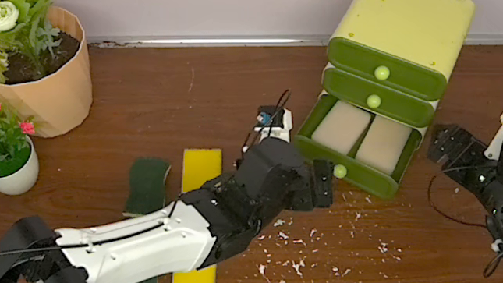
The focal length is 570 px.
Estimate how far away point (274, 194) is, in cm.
67.2
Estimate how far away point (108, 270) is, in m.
0.50
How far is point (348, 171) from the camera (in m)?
0.98
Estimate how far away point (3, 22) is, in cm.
84.3
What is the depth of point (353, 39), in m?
0.93
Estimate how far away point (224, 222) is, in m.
0.64
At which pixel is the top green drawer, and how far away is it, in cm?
(374, 64), 92.5 cm
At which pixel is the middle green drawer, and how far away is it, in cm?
(348, 86), 97.4 cm
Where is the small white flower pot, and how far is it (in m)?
(21, 181), 0.949 m
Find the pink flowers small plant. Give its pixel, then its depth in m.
(1, 143), 0.955 m
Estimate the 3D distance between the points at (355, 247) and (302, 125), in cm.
23.3
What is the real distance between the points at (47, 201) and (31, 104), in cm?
17.5
